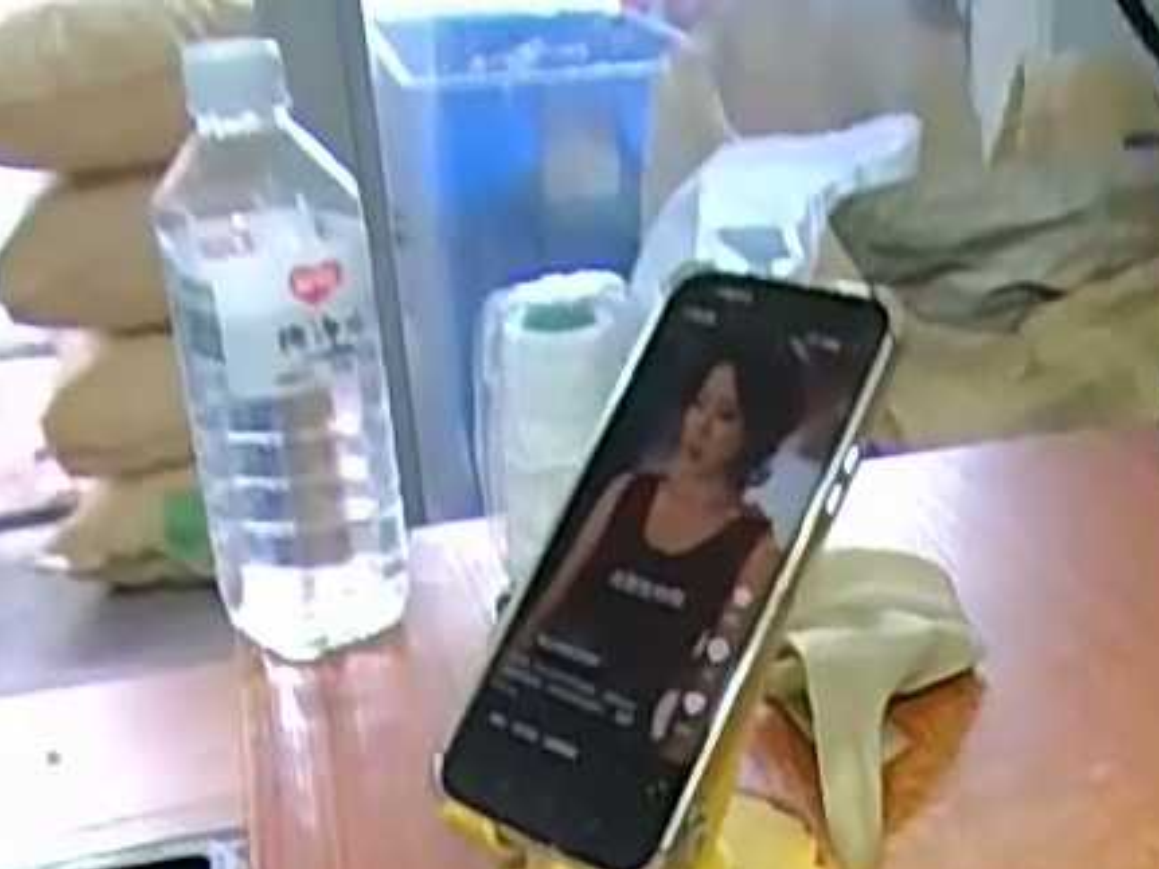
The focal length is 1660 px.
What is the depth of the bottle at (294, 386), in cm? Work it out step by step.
Opposite edges: (224, 38), (329, 652)
Real size ≈ 21.7 cm
Apparent size = √((329 - 224)² + (652 - 38)²) = 623 px
Distance = focal length × real size / apparent size = 1660 × 21.7 / 623 = 57.8 cm
